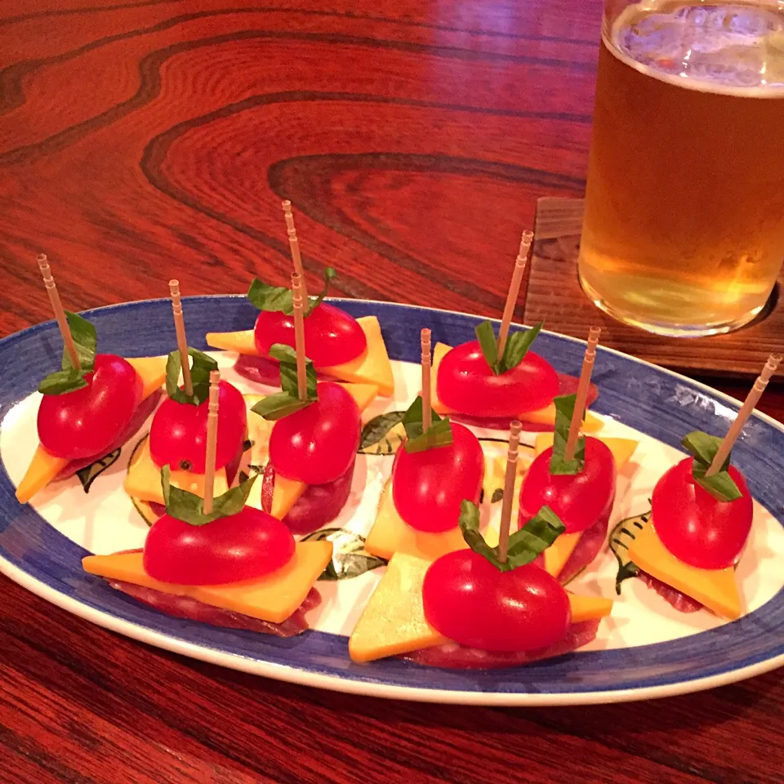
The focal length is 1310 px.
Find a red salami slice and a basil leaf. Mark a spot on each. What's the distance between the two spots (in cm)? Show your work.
Red salami slice: at (217, 612), depth ≈ 27.5 cm
Basil leaf: at (196, 504), depth ≈ 27.8 cm
Gap in the image plane ≈ 2.3 cm
Depth gap = 27.8 - 27.5 = 0.3 cm
Total distance = √(gap in the image plane² + depth gap²) = √(2.3² + 0.3²) = 2.3 cm
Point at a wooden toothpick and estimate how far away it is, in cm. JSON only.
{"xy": [211, 440], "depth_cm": 27.0}
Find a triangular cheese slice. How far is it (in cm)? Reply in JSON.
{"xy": [407, 614], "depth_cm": 27.2}
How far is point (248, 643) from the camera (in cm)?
26.7
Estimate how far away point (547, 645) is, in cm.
26.8
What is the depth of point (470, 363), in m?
0.321
